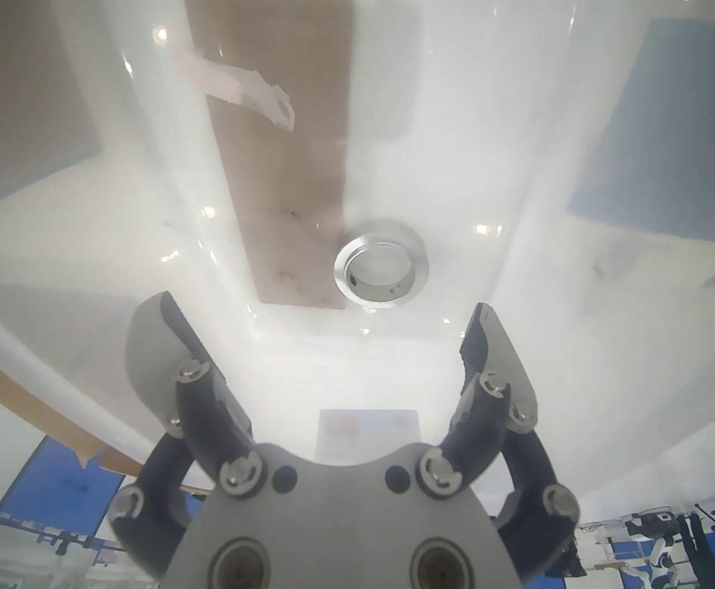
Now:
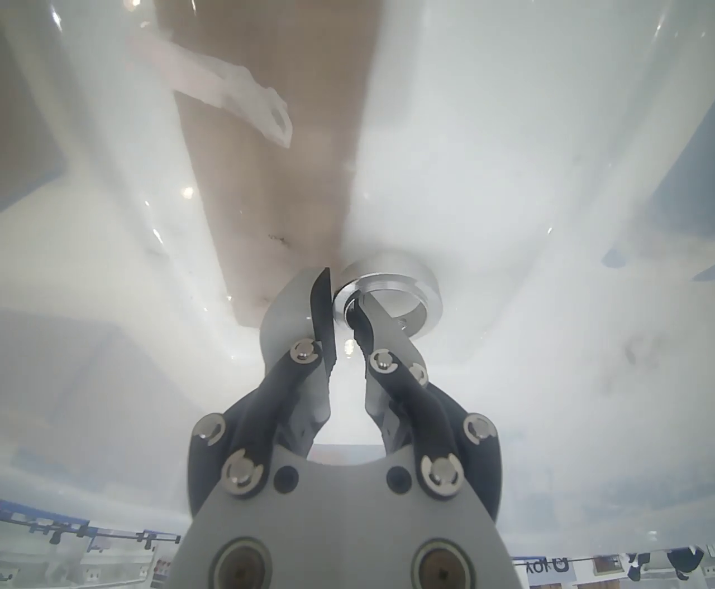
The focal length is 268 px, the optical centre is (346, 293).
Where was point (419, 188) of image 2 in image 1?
[402, 162]
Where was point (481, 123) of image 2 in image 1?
[447, 101]
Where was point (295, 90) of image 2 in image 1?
[297, 87]
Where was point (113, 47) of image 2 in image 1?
[160, 61]
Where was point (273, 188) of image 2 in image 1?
[283, 169]
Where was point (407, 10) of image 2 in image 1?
[377, 17]
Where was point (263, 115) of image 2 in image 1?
[273, 108]
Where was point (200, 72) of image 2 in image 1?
[225, 78]
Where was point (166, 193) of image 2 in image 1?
[198, 179]
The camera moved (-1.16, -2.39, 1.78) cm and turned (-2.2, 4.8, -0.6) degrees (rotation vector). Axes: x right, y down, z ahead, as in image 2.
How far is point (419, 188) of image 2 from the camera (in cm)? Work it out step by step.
In image 1: (402, 162)
Lens distortion: small
Corrected for the turn = (402, 162) rotated by (2.2, -4.8, 0.6) degrees = (381, 151)
Parallax in x = 381 - 419 = -38 px
Pixels from centre = 381 - 346 = 35 px
Depth = (focal length · move right - pixels from centre · move ahead) / parallax = (268 · (-1.16) - 35 · 1.78) / (-38) = (-310.88 - 62.3) / (-38) = -373.18 / (-38) = 9.8 cm
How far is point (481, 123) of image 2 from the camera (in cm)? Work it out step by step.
In image 1: (447, 101)
Lens distortion: too large to triangulate
Depth by eye ≈ 8.4 cm
